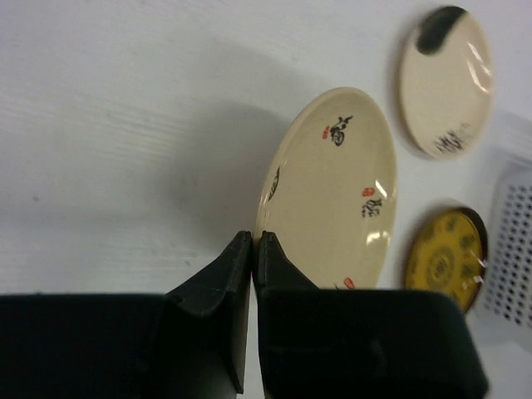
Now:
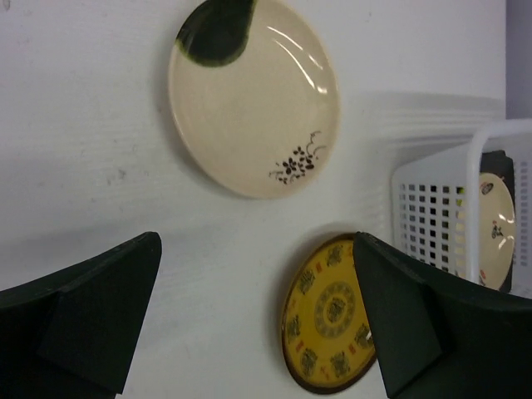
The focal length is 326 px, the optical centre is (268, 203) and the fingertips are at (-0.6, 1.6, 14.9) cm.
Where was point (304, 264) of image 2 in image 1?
[435, 218]
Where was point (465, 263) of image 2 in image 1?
out of view
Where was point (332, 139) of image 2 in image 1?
[478, 131]
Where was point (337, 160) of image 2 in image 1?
[471, 152]
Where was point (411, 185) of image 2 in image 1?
[521, 187]
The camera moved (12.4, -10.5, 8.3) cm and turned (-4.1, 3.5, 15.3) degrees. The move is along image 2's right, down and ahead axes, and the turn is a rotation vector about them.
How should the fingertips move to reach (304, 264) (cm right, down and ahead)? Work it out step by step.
In image 1: (435, 218)
Lens distortion: small
Corrected for the turn = (435, 218) rotated by (4.1, -3.5, -15.3) degrees = (406, 154)
Shift in y = 154 - 264 = -110 px
Pixels from centre = 154 - 203 = -49 px
Depth = (focal length * move down - pixels from centre * move ahead) / shift = (326 * (-10.5) - (-49) * 8.3) / (-110) = (-3423 - (-406.7)) / (-110) = -3016.3 / (-110) = 27.4 cm
Right of the camera = (x - centre x) * depth / focal length = (304 - 268) * 27.4 / 326 = 3.0 cm
Down from the camera = (y - centre y) * depth / focal length = (264 - 203) * 27.4 / 326 = 5.1 cm
From the fingertips = (right, down, depth) - fingertips = (3.0, 5.1, 27.4) - (-0.6, 1.6, 14.9) = (3.6, 3.5, 12.5) cm
Between the fingers? no
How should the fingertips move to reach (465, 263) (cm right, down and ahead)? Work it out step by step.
In image 1: out of view, so can't triangulate
Estimated depth ~ 26.2 cm
Right of the camera ~ 16.1 cm
Down from the camera ~ 4.8 cm
From the fingertips = (right, down, depth) - fingertips = (16.1, 4.8, 26.2) - (-0.6, 1.6, 14.9) = (16.7, 3.2, 11.3) cm
Between the fingers? no
